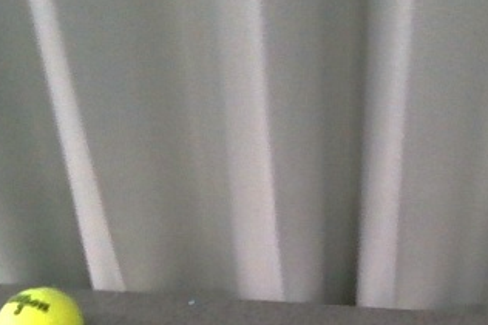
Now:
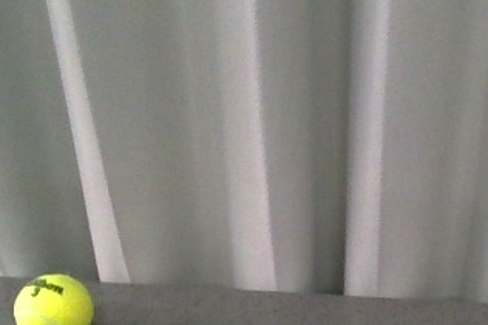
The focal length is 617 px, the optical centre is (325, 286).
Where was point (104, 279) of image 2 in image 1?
[96, 286]
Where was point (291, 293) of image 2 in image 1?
[299, 303]
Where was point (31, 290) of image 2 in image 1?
[14, 307]
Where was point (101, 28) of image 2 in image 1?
[86, 14]
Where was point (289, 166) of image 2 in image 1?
[298, 168]
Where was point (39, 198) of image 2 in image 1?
[25, 199]
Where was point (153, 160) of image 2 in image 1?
[148, 159]
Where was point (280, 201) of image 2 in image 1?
[288, 206]
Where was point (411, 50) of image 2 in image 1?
[437, 40]
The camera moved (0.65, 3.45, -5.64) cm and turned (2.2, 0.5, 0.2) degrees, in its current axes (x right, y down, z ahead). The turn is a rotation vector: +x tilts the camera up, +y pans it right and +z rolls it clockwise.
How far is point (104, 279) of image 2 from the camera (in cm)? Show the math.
Match in image 1: (96, 286)
Lens distortion: small
Corrected for the turn = (96, 286) rotated by (-2.2, -0.5, -0.2) degrees = (90, 311)
Disparity in y = 311 - 279 = 32 px
Pixels from centre = 311 - 286 = 25 px
Depth = (focal length * move down - pixels from centre * move ahead) / disparity = (617 * 3.45 - 25 * (-5.64)) / 32 = (2128.65 - (-141)) / 32 = 2269.65 / 32 = 70.9 cm
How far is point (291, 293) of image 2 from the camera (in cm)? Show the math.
Match in image 1: (299, 303)
Lens distortion: small
Corrected for the turn = (299, 303) rotated by (-2.2, -0.5, -0.2) degrees = (294, 327)
Disparity in y = 327 - 293 = 34 px
Pixels from centre = 327 - 286 = 41 px
Depth = (focal length * move down - pixels from centre * move ahead) / disparity = (617 * 3.45 - 41 * (-5.64)) / 34 = (2128.65 - (-231.24)) / 34 = 2359.89 / 34 = 69.4 cm
